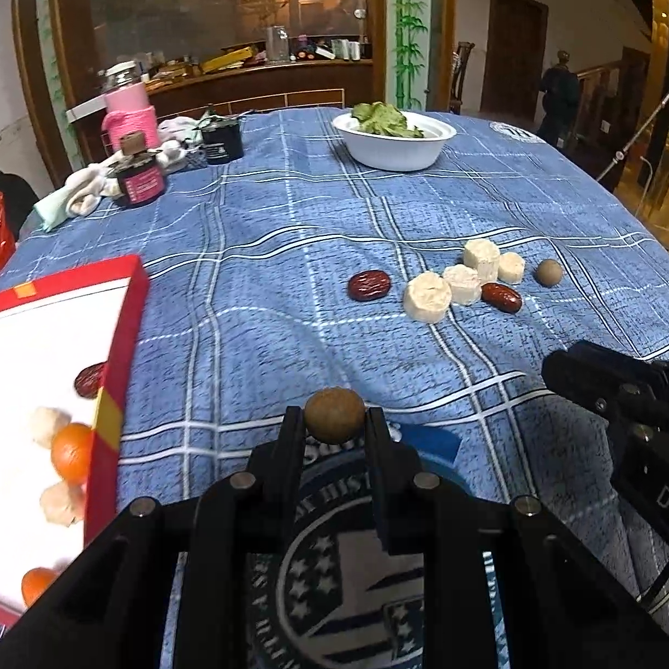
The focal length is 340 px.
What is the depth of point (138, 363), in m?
0.188
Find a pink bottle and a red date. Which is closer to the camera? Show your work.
Pink bottle: at (130, 111), depth ≈ 34.2 cm
Red date: at (369, 284), depth ≈ 20.9 cm
Depths: 20.9 < 34.2
Closer to the camera: red date
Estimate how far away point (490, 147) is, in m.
0.442
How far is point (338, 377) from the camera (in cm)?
17.3
